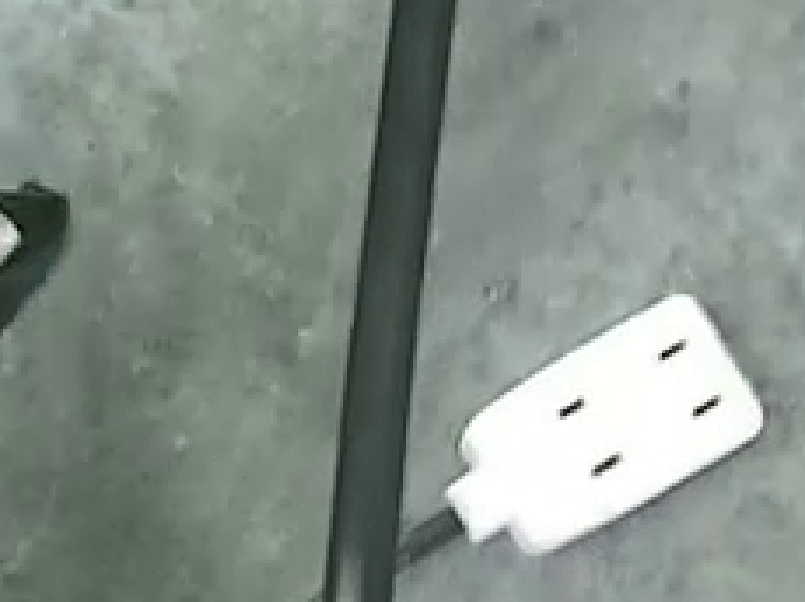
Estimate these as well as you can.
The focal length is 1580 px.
I'm about to grab the white outlet socket at (607, 425). How wide is it? Tell me briefly.
For the white outlet socket at (607, 425), the width is 30 millimeters.
Tell me how long the white outlet socket at (607, 425) is, end to end. Tell me briefly.
The estimated length of the white outlet socket at (607, 425) is 57 millimeters.
What depth does the camera see the white outlet socket at (607, 425) at? Tell me briefly.
Along the camera's viewing axis, the white outlet socket at (607, 425) is 282 millimeters out.
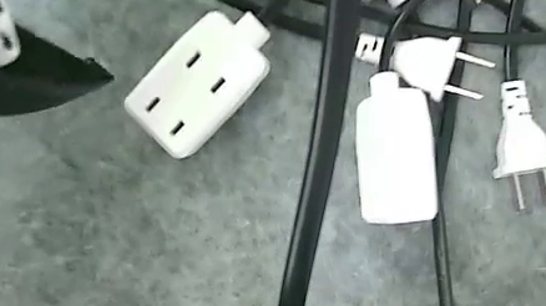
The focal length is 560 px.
I'm about to grab the white outlet block at (196, 86). How wide is it? Tell me briefly.
For the white outlet block at (196, 86), the width is 33 millimeters.
Tell me how long the white outlet block at (196, 86) is, end to end. Tell me briefly.
The estimated length of the white outlet block at (196, 86) is 58 millimeters.
What depth does the camera see the grey table at (66, 261) at? Tell me briefly.
Along the camera's viewing axis, the grey table at (66, 261) is 234 millimeters out.
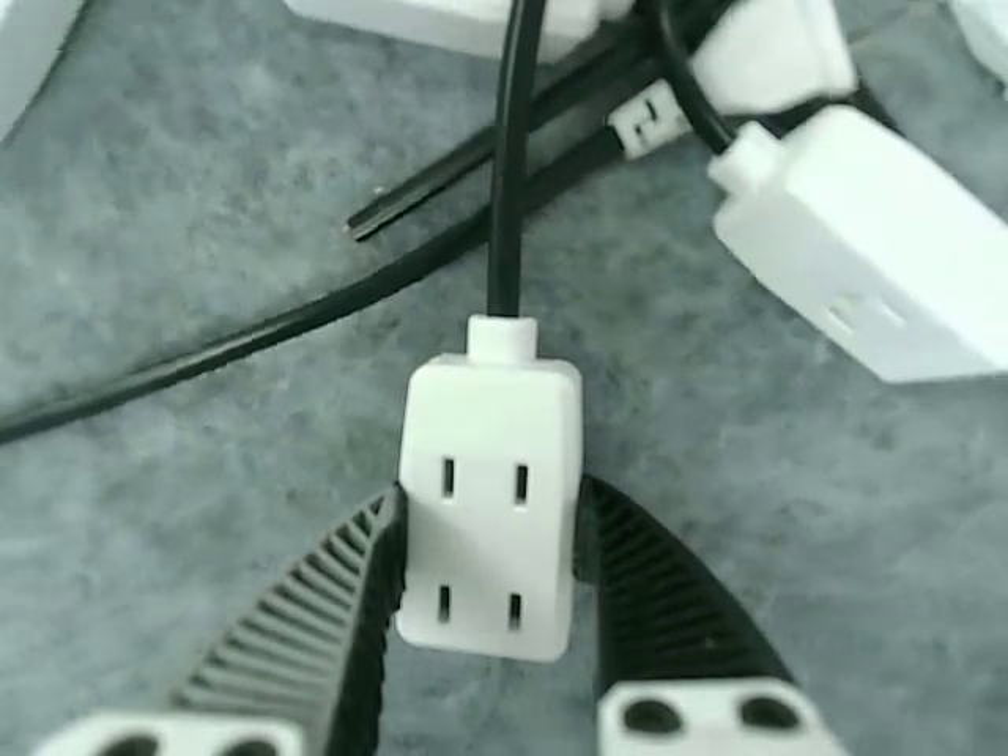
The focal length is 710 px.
What depth does the camera see the white outlet socket at (484, 528) at? Tell me briefly.
Along the camera's viewing axis, the white outlet socket at (484, 528) is 115 millimeters out.
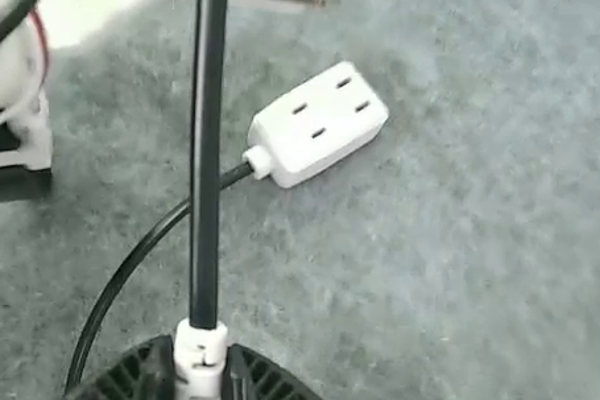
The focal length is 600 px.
What depth does the camera see the white outlet socket at (318, 124) at? Tell me briefly.
Along the camera's viewing axis, the white outlet socket at (318, 124) is 224 millimeters out.
